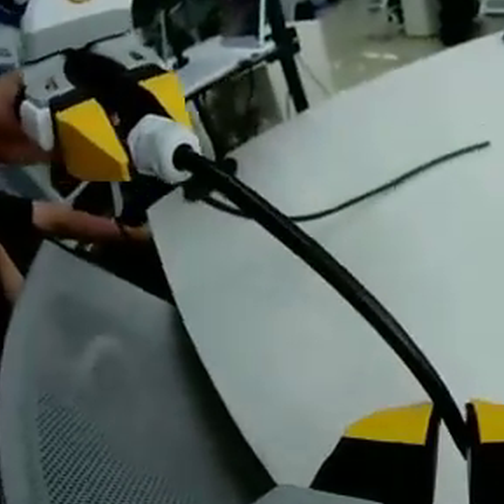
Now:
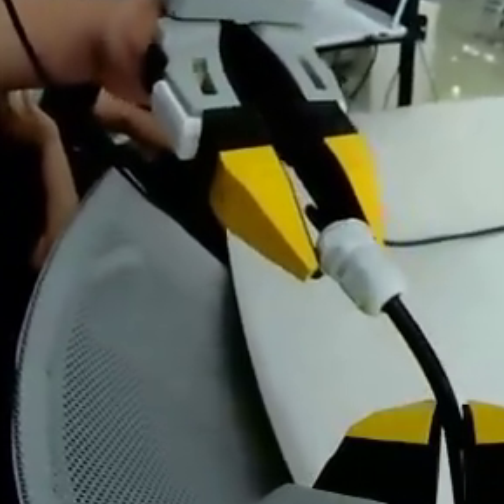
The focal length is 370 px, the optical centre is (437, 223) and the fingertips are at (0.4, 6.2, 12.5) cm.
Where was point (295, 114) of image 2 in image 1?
[118, 79]
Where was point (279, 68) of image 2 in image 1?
[108, 61]
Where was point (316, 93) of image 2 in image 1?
[135, 63]
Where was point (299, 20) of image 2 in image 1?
[122, 29]
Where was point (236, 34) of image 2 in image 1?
[76, 55]
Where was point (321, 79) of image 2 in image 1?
[142, 55]
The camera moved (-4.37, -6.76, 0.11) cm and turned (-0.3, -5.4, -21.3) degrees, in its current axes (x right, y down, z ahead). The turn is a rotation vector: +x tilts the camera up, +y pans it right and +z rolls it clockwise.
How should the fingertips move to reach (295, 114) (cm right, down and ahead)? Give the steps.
Same point in image 1: (118, 79)
Lens distortion: too large to triangulate
Depth by eye ≈ 13.4 cm
Right of the camera ≈ -5.6 cm
Down from the camera ≈ -4.3 cm
From the fingertips = (right, down, depth) − fingertips = (-5.6, -4.3, 13.4) − (0.4, 6.2, 12.5) = (-6.0, -10.5, 0.9) cm
Between the fingers? no
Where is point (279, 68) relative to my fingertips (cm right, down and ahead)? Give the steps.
Same point in image 1: (108, 61)
Lens distortion: too large to triangulate
Depth by eye ≈ 13.9 cm
Right of the camera ≈ -6.8 cm
Down from the camera ≈ -6.7 cm
From the fingertips = (right, down, depth) − fingertips = (-6.8, -6.7, 13.9) − (0.4, 6.2, 12.5) = (-7.2, -12.9, 1.4) cm
Between the fingers? no
